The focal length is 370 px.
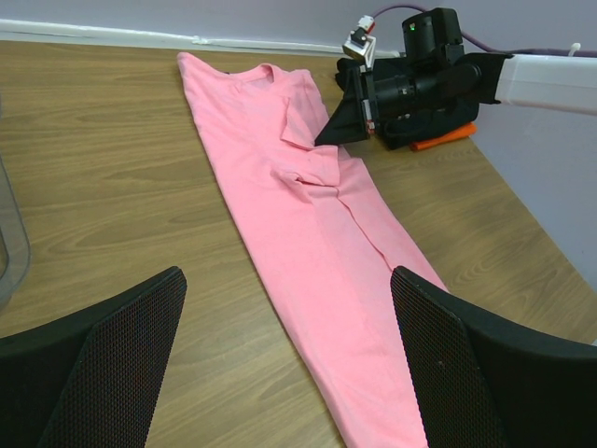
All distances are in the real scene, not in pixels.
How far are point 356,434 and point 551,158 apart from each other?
0.66m

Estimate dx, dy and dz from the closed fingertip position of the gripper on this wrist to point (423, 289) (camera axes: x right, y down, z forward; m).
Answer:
(0.044, 0.002, -0.037)

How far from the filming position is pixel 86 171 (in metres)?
0.41

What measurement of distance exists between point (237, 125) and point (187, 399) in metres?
0.37

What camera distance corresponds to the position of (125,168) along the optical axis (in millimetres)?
429

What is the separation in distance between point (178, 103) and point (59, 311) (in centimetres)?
32.1

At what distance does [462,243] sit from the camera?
610 millimetres

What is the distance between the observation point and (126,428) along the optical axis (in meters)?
0.10

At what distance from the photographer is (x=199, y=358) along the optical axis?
35.3 centimetres

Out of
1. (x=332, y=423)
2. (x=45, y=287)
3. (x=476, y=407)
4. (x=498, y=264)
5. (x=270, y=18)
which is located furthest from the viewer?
(x=270, y=18)

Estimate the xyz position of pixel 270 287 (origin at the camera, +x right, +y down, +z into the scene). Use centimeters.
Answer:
(-3.5, 6.6, 42.0)

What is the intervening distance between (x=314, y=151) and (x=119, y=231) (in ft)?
0.98

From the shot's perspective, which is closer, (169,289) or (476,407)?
(476,407)

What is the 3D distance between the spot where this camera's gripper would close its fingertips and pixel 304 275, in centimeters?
30.2

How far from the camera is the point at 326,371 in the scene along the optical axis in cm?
39.0

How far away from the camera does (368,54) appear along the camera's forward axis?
541mm

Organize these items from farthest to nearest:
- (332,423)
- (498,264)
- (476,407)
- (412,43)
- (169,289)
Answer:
(498,264) → (412,43) → (332,423) → (169,289) → (476,407)

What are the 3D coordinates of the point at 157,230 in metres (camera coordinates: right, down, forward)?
(-0.160, 0.001, 0.405)

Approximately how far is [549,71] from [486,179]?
1.251ft

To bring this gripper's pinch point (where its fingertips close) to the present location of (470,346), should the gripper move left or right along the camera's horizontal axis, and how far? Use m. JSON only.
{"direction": "right", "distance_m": 0.042}

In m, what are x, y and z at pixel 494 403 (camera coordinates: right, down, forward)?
(0.037, 0.033, 0.069)

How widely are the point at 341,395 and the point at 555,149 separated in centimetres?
65.2

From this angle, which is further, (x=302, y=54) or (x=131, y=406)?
(x=302, y=54)

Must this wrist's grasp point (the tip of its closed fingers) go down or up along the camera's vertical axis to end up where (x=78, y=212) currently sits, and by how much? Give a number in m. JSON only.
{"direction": "up", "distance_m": 0.034}

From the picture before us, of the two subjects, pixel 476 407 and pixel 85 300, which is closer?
pixel 476 407

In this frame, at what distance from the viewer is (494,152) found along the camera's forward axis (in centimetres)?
80.3

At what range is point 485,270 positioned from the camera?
598 mm
